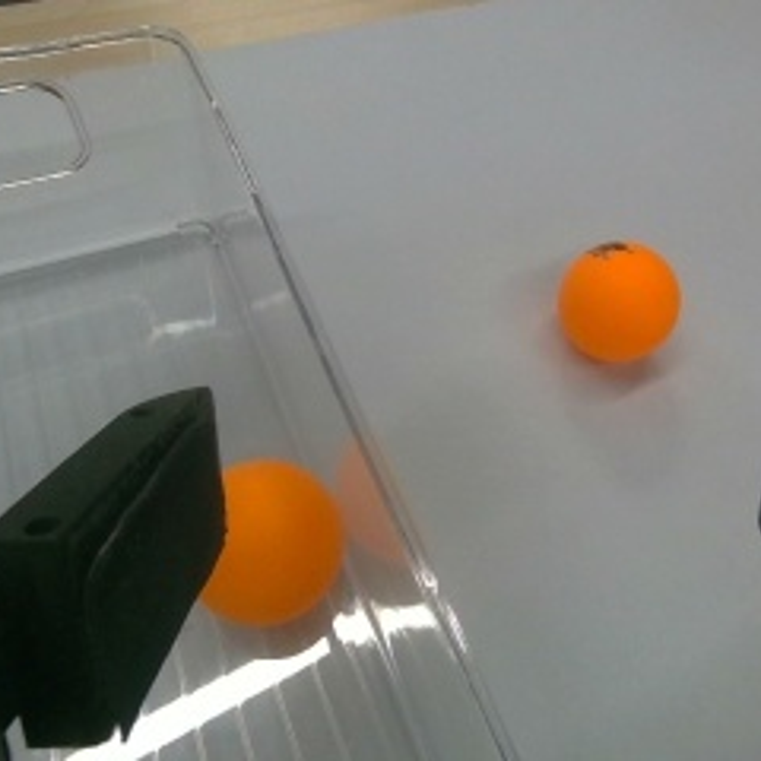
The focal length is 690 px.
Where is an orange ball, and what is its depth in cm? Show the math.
Position in the image: (271, 537)
Opposite edges: (265, 625), (292, 465)
Span in the image = √((292 - 265)² + (625 - 465)²) = 162 px
Actual span ≈ 3.9 cm
Distance = focal length · actual span / span in the image = 690 · 3.9 / 162 = 16.6 cm
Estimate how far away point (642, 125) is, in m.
0.320
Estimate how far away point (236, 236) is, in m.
0.259
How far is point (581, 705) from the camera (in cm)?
18.3
